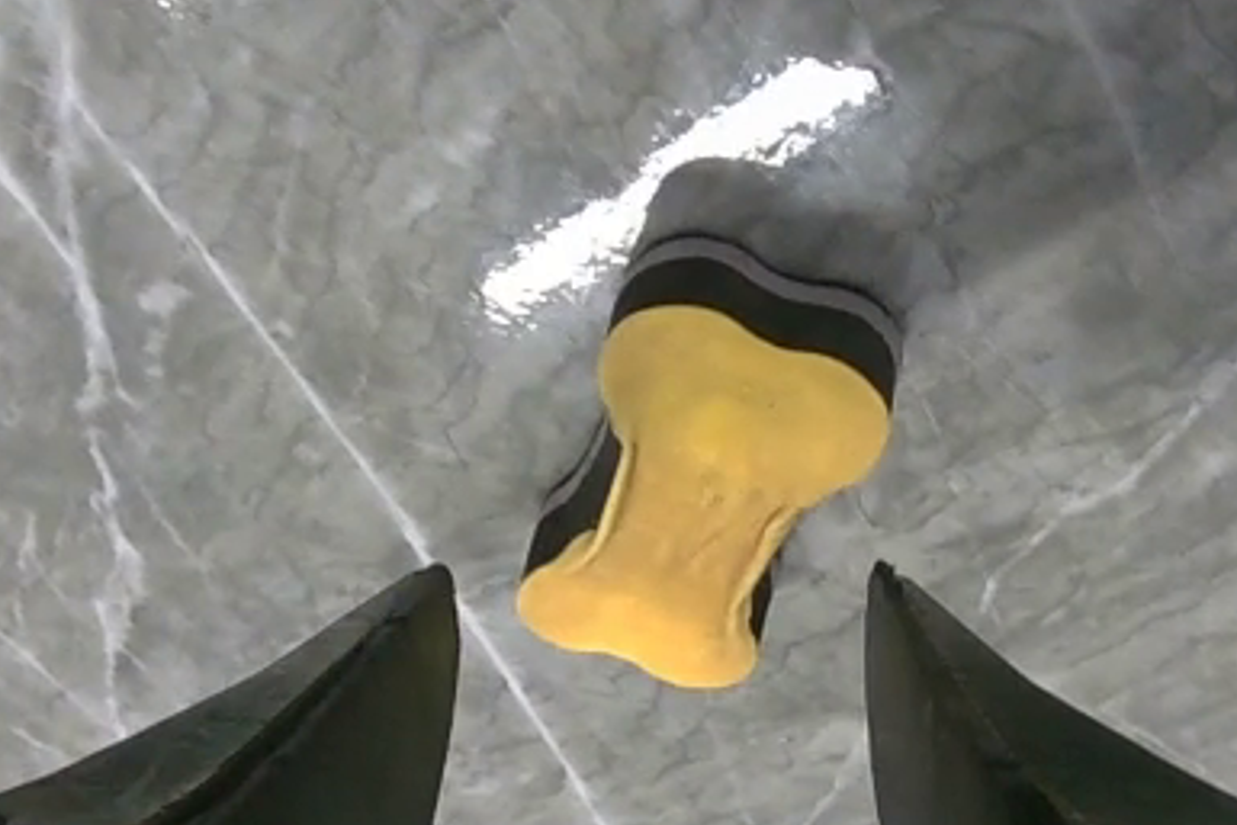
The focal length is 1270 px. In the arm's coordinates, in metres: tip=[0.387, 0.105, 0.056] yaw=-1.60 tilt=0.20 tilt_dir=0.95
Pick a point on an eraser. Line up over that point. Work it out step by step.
Eraser: pixel (708, 489)
Where the gripper would land: (692, 466)
Gap right in the image ≈ 0.002 m
Gap up in the image ≈ -0.005 m
Image right, in the arm's axes = (cos(yaw), sin(yaw)) = (cos(-1.60), sin(-1.60)) = (-0.029, -1.000)
Image up, in the arm's axes = (-sin(yaw), cos(yaw)) = (1.000, -0.029)
Move = gap right × image right + gap up × image up = 0.002 × (-0.029, -1.000) + (-0.005) × (1.000, -0.029) = (-0.005, -0.002) m
Target = tip + move = (0.387, 0.105) + (-0.005, -0.002) = (0.382, 0.103) m
Length of the move = √((-0.005)² + (-0.002)²) = 0.005 m
Already lined up (within 0.02 m)? 0.005 < 0.02, so yes
